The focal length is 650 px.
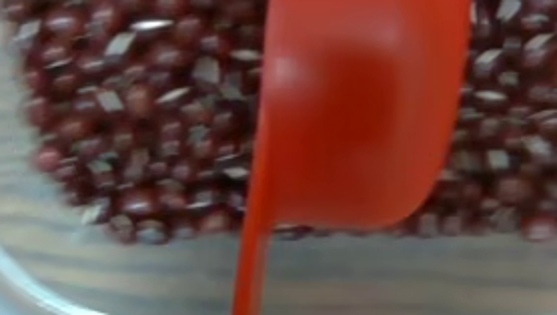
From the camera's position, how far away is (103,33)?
12.2 cm

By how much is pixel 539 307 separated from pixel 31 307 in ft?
0.451

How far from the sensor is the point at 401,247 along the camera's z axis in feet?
0.567

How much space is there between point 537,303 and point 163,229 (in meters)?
0.108

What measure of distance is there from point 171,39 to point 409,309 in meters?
0.099

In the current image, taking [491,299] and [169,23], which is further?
[491,299]

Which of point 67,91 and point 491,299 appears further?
point 491,299

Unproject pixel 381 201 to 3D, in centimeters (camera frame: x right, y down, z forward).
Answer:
(1.6, 0.7, 10.3)

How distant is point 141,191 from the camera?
0.130 metres

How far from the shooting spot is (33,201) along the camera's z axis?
0.165m

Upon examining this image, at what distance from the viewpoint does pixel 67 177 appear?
128 millimetres

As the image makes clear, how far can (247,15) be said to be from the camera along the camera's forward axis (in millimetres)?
122

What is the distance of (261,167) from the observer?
9.5cm

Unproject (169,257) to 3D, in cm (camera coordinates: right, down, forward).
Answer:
(-2.9, 2.6, 16.9)

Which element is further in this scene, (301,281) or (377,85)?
(301,281)

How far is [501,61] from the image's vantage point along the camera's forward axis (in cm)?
13.6

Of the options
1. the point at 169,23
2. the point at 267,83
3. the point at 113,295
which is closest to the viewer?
the point at 267,83

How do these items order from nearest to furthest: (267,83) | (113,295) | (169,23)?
(267,83) < (169,23) < (113,295)

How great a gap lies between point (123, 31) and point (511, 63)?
7.8 centimetres

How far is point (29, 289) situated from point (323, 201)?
10.2 centimetres

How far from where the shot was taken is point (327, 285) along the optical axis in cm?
17.3

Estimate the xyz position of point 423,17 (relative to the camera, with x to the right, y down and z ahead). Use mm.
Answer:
(21, -20, 95)
